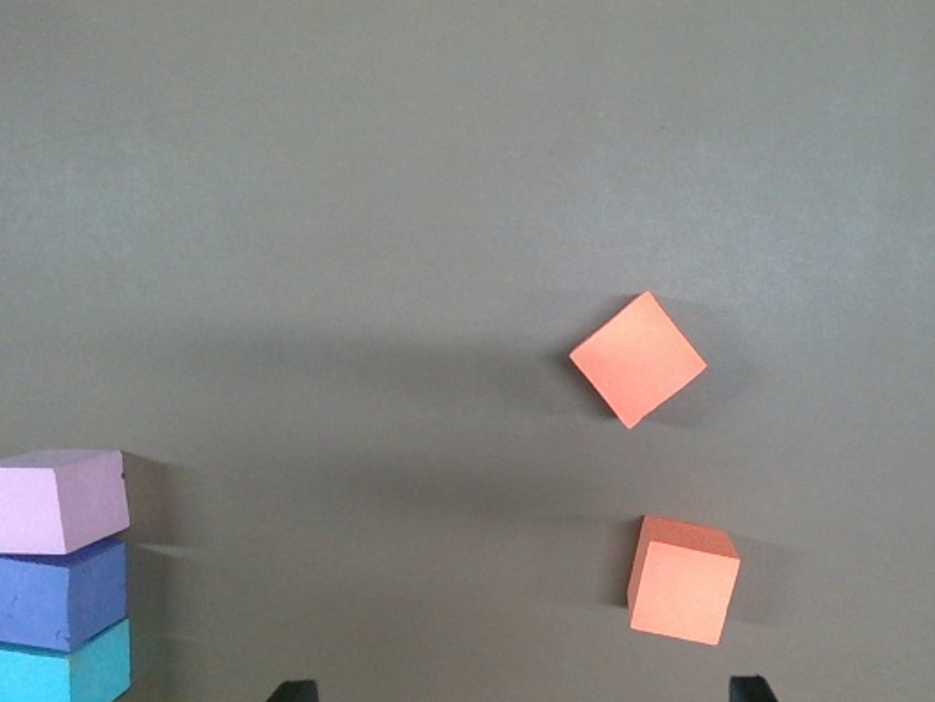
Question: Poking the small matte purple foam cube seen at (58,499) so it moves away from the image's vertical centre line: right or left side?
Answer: right

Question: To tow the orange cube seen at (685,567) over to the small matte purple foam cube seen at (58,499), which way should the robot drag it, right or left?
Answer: left

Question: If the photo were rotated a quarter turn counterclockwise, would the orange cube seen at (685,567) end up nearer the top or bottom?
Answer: top

